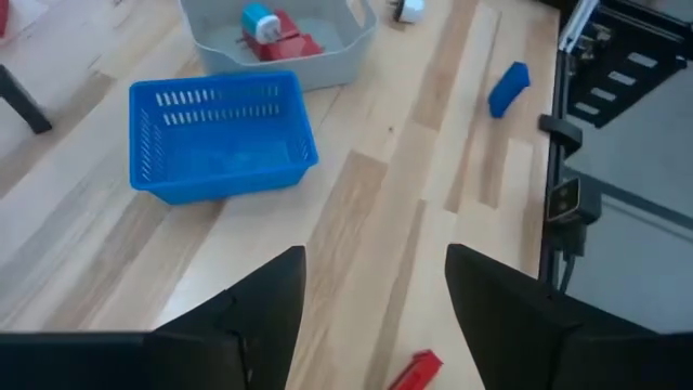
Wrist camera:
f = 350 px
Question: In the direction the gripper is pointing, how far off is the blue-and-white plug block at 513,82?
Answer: 34.2 centimetres

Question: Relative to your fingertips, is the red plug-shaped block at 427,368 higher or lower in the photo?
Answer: Lower

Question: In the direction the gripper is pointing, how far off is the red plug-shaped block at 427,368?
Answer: 11.5 centimetres

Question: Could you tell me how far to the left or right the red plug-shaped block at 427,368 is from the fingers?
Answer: Right: 5.1 centimetres

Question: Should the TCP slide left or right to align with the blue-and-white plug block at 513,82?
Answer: Right

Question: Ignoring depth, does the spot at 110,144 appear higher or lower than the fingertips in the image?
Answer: Higher

